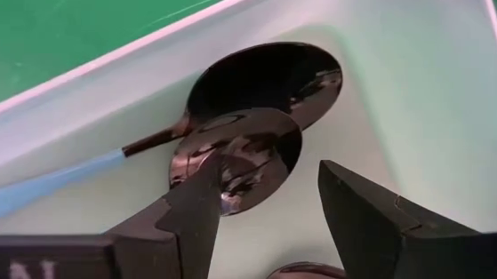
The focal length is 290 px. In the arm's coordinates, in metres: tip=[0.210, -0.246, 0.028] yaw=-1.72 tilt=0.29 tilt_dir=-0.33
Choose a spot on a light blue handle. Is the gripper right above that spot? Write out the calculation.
Light blue handle: at (20, 194)
Where the gripper would land: (274, 170)
Offset right in the image ≈ -0.110 m
Offset up in the image ≈ -0.013 m
Image right, in the arm's axes = (cos(yaw), sin(yaw)) = (cos(-1.72), sin(-1.72)) = (-0.149, -0.989)
Image up, in the arm's axes = (-sin(yaw), cos(yaw)) = (0.989, -0.149)
Move = offset right · image right + offset up · image up = -0.110 · (-0.149, -0.989) + (-0.013) · (0.989, -0.149) = (0.004, 0.111) m
New position = tip + move = (0.210, -0.246) + (0.004, 0.111) = (0.214, -0.135) m
Distance to move = √(0.004² + 0.111²) = 0.111 m
Lined up (within 0.02 m)? 0.111 ≥ 0.02, so no
